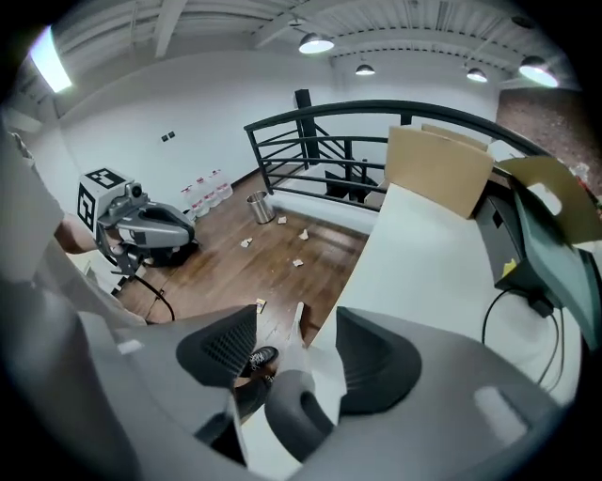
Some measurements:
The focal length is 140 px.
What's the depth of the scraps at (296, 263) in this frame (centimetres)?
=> The depth is 111.6 centimetres.
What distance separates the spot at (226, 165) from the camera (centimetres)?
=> Depth: 238.4 centimetres.
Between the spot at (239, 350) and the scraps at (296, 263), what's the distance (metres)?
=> ~1.062 metres
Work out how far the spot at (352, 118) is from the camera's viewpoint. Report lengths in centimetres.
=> It's about 402.8 centimetres away.
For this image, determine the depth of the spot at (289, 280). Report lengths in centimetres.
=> It's 103.5 centimetres away.
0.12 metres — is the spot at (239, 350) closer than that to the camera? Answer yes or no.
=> Yes.
